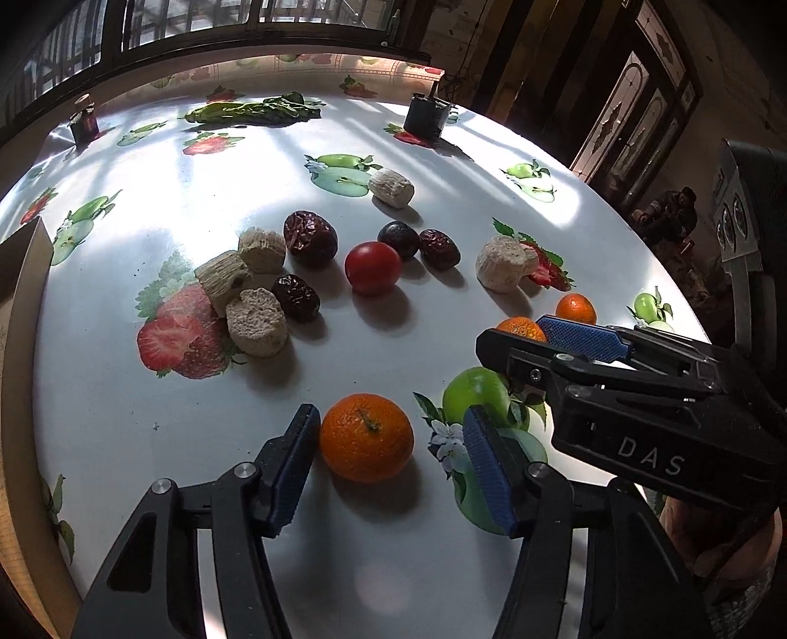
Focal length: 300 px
Looking at the image, the orange at (367, 438) is positioned relative to the tomato at (373, 267) in this vertical direction: down.
toward the orange at (367, 438), the camera-relative depth direction for the tomato at (373, 267): closer
